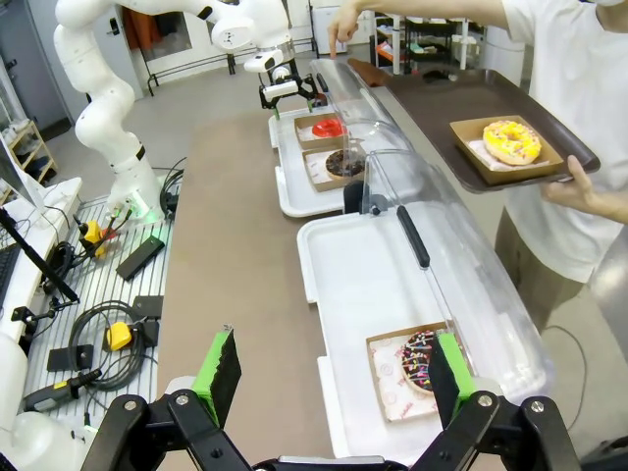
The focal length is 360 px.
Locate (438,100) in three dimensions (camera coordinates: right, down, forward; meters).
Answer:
(0.219, -0.252, 0.566)

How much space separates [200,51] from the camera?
357.1cm

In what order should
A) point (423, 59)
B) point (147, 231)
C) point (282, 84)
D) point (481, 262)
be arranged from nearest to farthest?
point (481, 262) < point (282, 84) < point (147, 231) < point (423, 59)

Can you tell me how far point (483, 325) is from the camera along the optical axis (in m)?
0.327

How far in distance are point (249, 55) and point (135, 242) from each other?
3483 mm

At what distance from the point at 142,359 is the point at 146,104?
11.623 feet

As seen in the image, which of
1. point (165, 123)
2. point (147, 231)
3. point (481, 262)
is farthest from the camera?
point (165, 123)

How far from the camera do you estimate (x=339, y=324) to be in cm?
54.7

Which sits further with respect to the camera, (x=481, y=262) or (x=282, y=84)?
(x=282, y=84)

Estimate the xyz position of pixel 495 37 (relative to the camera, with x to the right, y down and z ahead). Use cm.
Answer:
(159.4, -181.0, 247.3)

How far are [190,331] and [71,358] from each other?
39.5 centimetres

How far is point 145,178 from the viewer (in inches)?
37.99

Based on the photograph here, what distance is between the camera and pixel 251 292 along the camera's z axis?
0.615 m

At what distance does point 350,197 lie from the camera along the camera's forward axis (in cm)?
67.8

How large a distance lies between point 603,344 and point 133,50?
487.2cm

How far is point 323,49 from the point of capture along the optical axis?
359.0 centimetres

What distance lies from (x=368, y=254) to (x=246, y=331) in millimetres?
251

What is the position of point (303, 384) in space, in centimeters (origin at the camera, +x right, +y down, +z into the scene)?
(-1.5, 20.6, 49.4)

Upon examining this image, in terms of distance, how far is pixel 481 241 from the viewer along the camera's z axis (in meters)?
0.428

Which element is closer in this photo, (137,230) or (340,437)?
(340,437)

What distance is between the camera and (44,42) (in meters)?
2.555

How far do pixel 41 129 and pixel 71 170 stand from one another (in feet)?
4.950

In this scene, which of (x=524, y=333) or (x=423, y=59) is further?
(x=423, y=59)
